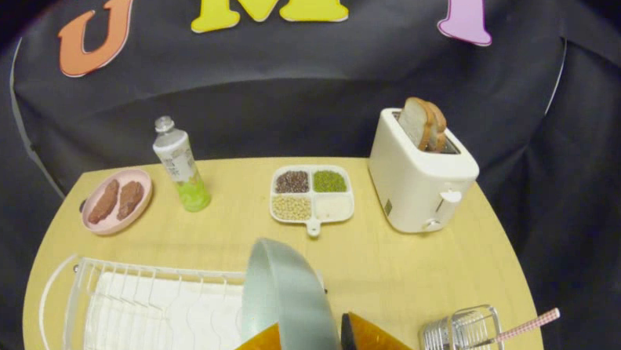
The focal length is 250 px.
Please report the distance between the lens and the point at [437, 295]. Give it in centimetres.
I'd estimate 33.7cm.
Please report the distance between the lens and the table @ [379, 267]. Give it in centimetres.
I'd estimate 38.5cm.
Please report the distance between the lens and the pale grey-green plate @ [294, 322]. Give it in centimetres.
I'd estimate 8.2cm.
